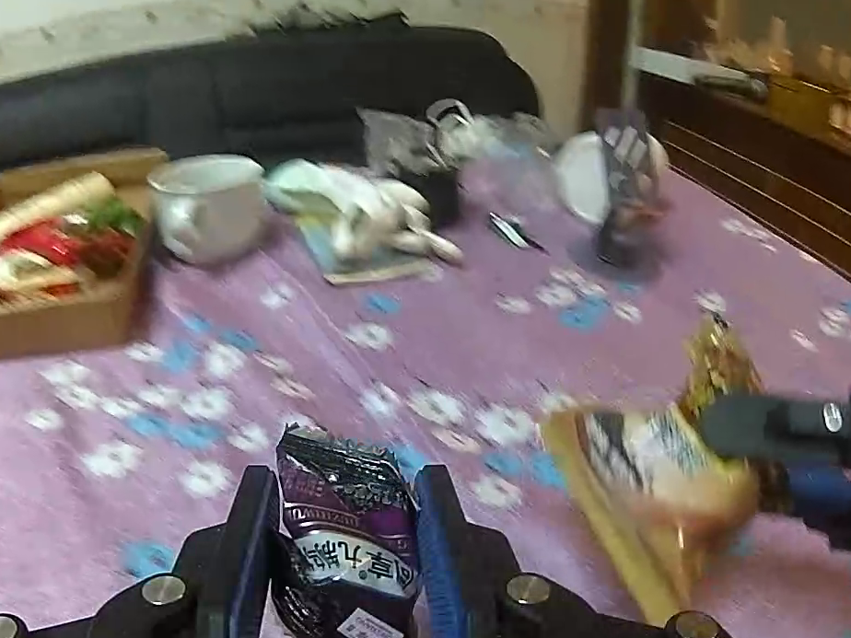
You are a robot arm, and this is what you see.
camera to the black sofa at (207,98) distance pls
1.252 m
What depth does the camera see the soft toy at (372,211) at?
0.404 m
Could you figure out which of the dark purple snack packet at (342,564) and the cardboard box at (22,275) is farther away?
the cardboard box
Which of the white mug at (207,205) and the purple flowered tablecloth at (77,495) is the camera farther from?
the white mug
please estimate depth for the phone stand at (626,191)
0.398 m
